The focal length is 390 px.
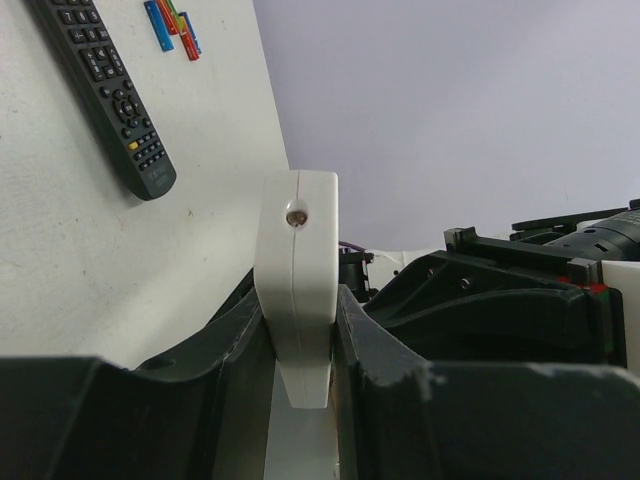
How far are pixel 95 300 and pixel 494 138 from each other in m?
0.731

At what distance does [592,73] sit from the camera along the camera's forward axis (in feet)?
2.269

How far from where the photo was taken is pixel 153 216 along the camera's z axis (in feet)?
1.072

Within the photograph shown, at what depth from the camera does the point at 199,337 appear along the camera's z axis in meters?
0.091

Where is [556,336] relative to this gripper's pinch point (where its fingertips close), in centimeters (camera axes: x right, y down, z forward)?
(10.1, 2.0, 0.7)

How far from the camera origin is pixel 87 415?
33 mm

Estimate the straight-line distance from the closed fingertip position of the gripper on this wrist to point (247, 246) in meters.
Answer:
0.381

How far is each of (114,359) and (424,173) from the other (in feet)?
2.184

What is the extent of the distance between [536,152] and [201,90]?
0.628 m

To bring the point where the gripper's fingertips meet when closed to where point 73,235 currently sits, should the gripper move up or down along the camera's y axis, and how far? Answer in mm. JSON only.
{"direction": "up", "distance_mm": 23}

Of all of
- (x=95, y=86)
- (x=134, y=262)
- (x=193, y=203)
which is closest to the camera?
(x=95, y=86)

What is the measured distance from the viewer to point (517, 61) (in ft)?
2.291

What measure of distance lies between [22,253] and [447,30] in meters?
0.735

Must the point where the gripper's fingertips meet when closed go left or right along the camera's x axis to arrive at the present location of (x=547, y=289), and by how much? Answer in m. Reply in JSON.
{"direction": "right", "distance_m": 0.098}

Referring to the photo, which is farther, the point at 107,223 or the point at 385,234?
the point at 385,234

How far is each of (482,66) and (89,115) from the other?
2.220 feet

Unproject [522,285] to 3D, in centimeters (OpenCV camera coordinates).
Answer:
(8.8, 1.8, 16.9)

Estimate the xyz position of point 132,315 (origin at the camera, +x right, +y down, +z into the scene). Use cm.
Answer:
(-13.6, 5.2, 28.6)

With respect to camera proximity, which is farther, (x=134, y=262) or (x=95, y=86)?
(x=134, y=262)

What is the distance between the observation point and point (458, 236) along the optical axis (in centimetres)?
22.4

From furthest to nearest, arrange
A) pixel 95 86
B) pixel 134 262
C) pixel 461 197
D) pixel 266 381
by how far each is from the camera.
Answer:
pixel 461 197 → pixel 134 262 → pixel 95 86 → pixel 266 381

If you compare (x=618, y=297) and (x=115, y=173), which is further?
(x=115, y=173)

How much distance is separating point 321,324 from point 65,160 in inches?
8.75

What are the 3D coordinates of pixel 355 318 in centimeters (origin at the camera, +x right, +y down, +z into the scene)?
(1.0, 2.0, 10.4)

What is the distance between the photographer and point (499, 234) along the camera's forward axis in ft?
2.638

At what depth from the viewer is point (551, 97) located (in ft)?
2.335

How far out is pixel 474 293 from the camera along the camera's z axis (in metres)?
0.193
